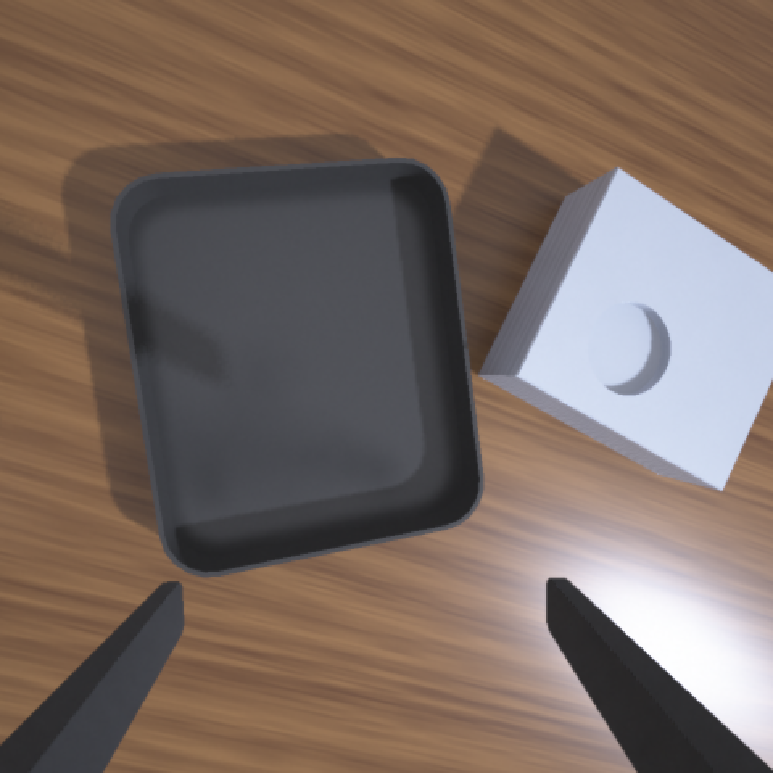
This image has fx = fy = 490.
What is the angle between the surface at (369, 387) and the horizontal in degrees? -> 0 degrees
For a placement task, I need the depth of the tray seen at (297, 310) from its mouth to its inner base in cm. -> 1.5 cm
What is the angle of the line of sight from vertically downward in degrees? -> 14 degrees
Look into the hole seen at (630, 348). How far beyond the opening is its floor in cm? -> 0.4 cm
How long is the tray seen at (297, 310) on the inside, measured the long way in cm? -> 12.6 cm
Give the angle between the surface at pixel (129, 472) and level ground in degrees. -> 0 degrees
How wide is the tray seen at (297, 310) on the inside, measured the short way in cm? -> 10.7 cm
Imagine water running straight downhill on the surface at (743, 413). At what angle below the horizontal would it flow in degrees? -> 0 degrees
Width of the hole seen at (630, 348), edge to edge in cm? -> 3.2 cm
